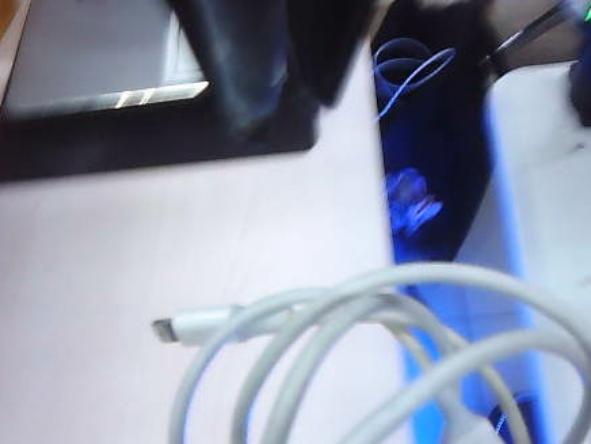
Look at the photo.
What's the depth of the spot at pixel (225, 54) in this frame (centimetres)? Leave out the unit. 14.7
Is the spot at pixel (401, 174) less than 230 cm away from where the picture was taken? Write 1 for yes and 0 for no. 1
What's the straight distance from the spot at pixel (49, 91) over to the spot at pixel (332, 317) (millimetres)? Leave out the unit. 457
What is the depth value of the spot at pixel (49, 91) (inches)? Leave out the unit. 20.4
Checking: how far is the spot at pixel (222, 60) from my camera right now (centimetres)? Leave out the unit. 14.6
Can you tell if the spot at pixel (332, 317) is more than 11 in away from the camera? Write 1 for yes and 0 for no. 0
